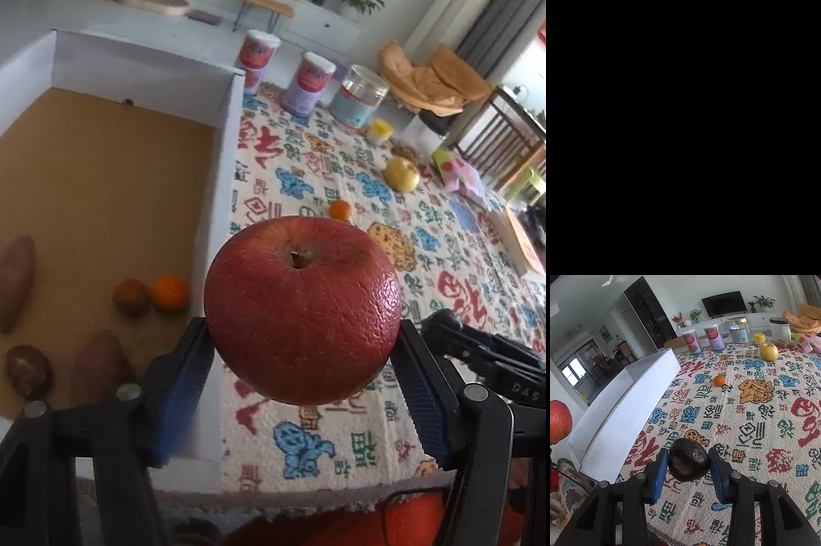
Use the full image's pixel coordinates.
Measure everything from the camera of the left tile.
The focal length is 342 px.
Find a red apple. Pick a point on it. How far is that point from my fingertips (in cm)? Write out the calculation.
Where the fingertips would meet: pixel (299, 324), depth ≈ 13.1 cm
Red apple: pixel (303, 314), depth ≈ 8.2 cm
Forward = object depth - fingertip depth = 8.2 - 13.1 = -4.9 cm
Right of the fingertips ≈ 0.1 cm
Down from the fingertips ≈ -1.5 cm
Total distance = √(forward² + right² + down²) = √((-4.9)² + 0.1² + (-1.5)²) = 5.1 cm
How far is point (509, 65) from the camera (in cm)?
203.0
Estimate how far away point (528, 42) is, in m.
1.851
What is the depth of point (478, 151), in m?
2.273
